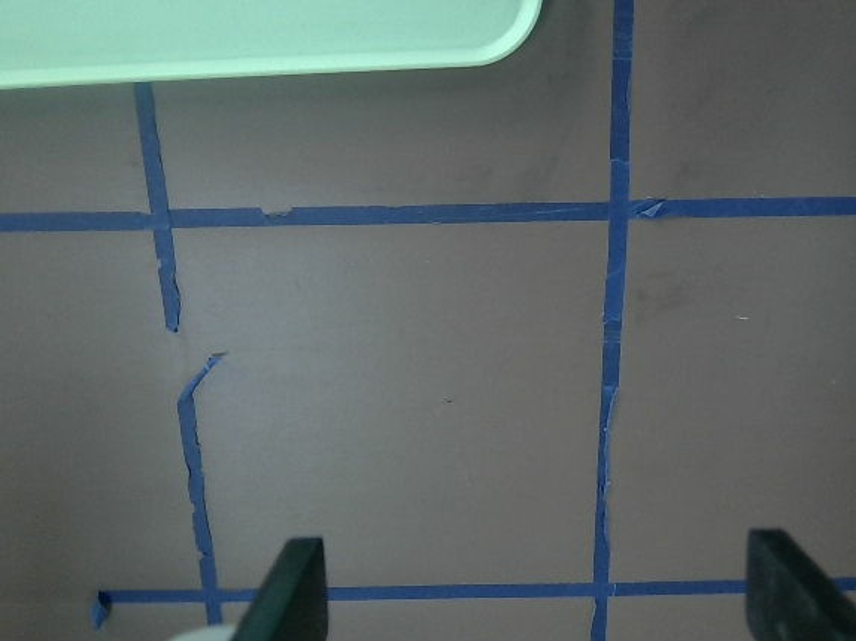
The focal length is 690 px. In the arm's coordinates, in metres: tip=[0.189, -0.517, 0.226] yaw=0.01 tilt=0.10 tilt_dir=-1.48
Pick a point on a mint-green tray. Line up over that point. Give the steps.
Mint-green tray: at (94, 11)
Going straight down, the gripper lands at: (500, 317)
Offset right in the image ≈ -0.196 m
Offset up in the image ≈ 0.165 m
Image right, in the arm's axes = (cos(yaw), sin(yaw)) = (cos(0.01), sin(0.01)) = (1.000, 0.010)
Image up, in the arm's axes = (-sin(yaw), cos(yaw)) = (-0.010, 1.000)
Move = offset right · image right + offset up · image up = -0.196 · (1.000, 0.010) + 0.165 · (-0.010, 1.000) = (-0.198, 0.163) m
New position = tip + move = (0.189, -0.517) + (-0.198, 0.163) = (-0.009, -0.354) m
Length of the move = √((-0.198)² + 0.163²) = 0.256 m
Lined up before the move (within 0.02 m)? 0.256 ≥ 0.02, so no
